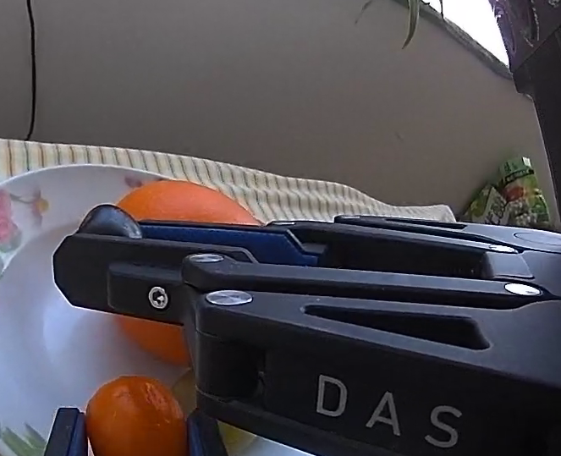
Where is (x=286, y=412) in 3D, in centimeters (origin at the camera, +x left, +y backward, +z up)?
(-0.2, -7.3, -2.7)

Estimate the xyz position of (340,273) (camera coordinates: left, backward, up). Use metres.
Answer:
(-0.011, -0.090, -0.008)

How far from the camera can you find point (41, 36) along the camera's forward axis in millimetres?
408

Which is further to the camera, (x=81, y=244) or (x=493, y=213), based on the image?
(x=493, y=213)

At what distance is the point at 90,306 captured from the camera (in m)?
0.123

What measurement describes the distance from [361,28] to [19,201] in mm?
482

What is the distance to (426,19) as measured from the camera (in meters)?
0.601

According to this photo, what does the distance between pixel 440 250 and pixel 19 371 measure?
12.9 cm

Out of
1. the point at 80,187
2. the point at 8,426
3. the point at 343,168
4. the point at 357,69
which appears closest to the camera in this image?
the point at 8,426

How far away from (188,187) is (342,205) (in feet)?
0.760

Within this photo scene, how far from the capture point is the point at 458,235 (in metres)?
0.135

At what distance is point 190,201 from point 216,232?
4.6cm

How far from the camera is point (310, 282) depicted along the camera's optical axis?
8.9 centimetres

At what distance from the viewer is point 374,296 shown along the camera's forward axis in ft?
0.280

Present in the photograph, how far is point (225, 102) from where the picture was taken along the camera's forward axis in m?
0.550

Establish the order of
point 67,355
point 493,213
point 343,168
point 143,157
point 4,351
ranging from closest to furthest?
point 4,351 → point 67,355 → point 143,157 → point 343,168 → point 493,213

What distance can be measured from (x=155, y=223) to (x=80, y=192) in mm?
93

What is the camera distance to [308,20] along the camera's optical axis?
53.1 centimetres

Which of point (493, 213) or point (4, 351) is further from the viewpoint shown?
point (493, 213)

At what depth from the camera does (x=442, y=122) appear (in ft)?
2.403

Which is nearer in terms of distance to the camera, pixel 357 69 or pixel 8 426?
pixel 8 426

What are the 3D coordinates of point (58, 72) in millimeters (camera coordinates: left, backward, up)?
(197, -439, 151)

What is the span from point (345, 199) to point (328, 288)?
0.328 m
